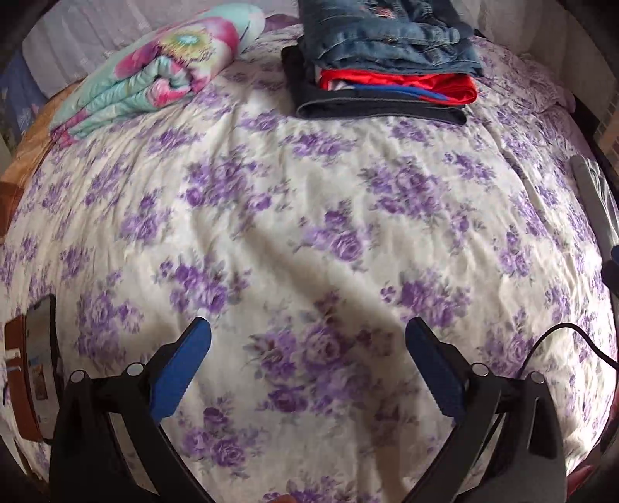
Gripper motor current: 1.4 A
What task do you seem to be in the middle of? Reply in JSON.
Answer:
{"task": "folding and stacking clothes on a bed"}
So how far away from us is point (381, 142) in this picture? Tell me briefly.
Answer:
That's 207 mm.
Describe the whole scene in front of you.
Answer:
You are looking down at a bed covered in a cream sheet with purple flowers, with your two blue-tipped gripper fingers at the bottom of the view. At the far side is a stack of folded clothes, including blue denim, something red and something black, with a folded aqua and pink floral fabric to its left. A phone-like item with a brown case or cover lies at the left edge, and a black cable runs along the right.
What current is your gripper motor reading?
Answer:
Your gripper motor current reads 1.4 A.
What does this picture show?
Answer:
It shows your open gripper over a bed with a floral sheet, with a pile of folded clothes and a folded colourful fabric at the far side.
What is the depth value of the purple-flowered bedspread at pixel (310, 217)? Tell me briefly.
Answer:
It's 170 mm away.
